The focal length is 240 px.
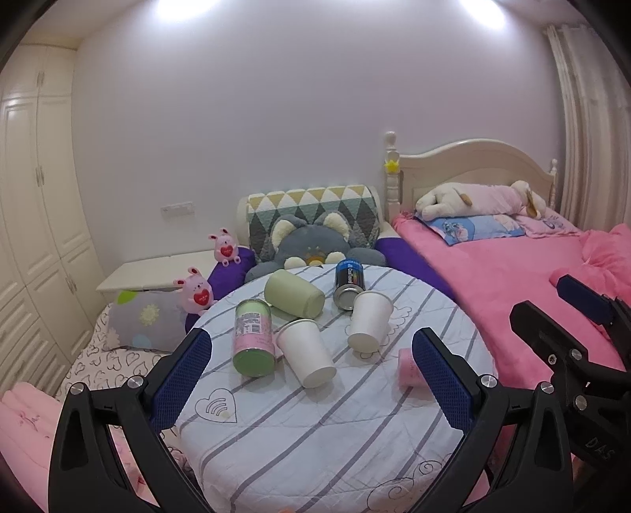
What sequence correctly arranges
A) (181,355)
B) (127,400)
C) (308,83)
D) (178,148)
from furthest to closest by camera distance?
(178,148) > (308,83) > (181,355) > (127,400)

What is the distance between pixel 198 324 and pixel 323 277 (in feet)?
1.008

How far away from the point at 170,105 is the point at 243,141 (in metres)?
0.520

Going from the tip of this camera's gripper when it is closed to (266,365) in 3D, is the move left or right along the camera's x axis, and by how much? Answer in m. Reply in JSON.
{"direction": "left", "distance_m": 0.062}

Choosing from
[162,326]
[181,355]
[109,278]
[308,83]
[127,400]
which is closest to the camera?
[127,400]

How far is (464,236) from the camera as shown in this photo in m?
0.986

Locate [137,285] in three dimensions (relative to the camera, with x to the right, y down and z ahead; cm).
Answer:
(-97.3, 14.7, 111.1)

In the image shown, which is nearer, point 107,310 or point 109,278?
point 107,310

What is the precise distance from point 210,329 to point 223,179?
1.026 metres

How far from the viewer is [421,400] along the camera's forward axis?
0.260m

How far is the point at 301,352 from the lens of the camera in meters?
0.312

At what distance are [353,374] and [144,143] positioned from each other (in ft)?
5.117

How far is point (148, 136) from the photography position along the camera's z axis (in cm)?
106.9

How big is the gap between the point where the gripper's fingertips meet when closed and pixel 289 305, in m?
0.320

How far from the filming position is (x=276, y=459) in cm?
20.9

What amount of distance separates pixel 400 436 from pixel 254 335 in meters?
0.243

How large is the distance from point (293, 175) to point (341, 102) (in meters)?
0.481

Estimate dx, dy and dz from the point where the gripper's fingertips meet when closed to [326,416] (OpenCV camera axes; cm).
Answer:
(2.1, 16.6, 13.3)

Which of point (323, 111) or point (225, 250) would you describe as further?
point (323, 111)

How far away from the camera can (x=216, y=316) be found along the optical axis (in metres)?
0.469

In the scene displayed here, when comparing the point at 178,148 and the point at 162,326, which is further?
the point at 178,148

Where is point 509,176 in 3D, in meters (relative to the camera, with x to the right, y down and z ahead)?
(1.365, -0.568, 1.169)

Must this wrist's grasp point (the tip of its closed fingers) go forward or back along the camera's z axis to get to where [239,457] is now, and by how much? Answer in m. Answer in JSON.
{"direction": "forward", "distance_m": 0.078}

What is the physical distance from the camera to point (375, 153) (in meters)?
1.193

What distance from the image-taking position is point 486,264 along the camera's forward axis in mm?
790

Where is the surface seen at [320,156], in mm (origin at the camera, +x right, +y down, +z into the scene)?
(56, -542, 1197)

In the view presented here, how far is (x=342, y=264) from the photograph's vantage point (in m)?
0.516
